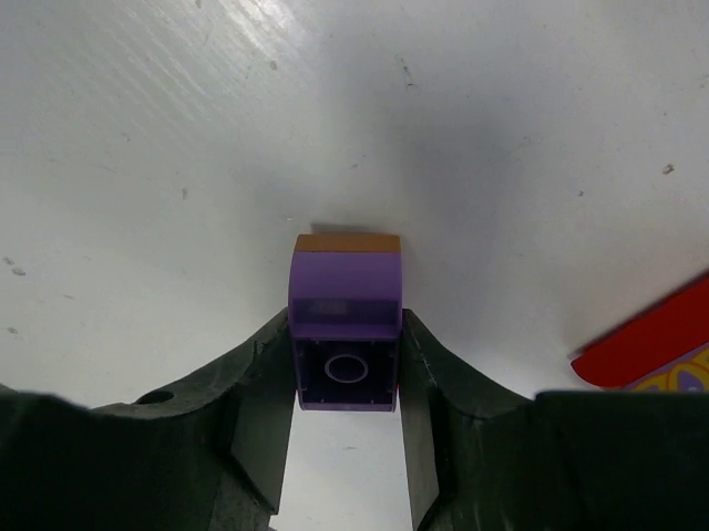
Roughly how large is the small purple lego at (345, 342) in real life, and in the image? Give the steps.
Real span ≈ 5.6 cm
Edges: (345, 235), (345, 409)
Apparent span = 409 - 235 = 174 px
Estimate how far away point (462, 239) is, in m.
0.137
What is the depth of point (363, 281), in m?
0.120
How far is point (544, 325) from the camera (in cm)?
15.6
